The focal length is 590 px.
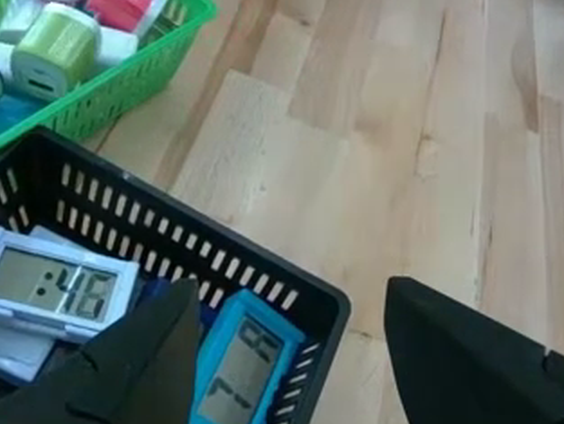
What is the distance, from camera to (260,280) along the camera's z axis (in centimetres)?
24.7

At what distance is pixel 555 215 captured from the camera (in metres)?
0.392

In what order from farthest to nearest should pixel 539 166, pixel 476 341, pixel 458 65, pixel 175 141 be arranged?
pixel 458 65 → pixel 539 166 → pixel 175 141 → pixel 476 341

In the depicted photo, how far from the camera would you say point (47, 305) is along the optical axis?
0.730ft

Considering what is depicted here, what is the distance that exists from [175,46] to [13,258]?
14.0cm

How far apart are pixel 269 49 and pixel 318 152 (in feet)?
0.290

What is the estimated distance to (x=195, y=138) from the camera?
332 mm

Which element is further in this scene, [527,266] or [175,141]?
[527,266]

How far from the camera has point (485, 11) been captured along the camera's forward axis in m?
0.506

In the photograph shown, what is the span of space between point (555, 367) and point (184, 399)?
5.2cm

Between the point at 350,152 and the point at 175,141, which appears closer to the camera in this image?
the point at 175,141

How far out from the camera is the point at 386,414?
0.913 ft

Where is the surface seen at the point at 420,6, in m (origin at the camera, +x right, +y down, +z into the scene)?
(0.113, -0.169, 0.481)

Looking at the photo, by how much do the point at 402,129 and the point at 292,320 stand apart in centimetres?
19.0

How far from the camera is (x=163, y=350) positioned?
7.5 cm

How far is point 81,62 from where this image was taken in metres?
0.272

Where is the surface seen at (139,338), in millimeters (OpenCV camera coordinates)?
(-19, 17, 78)
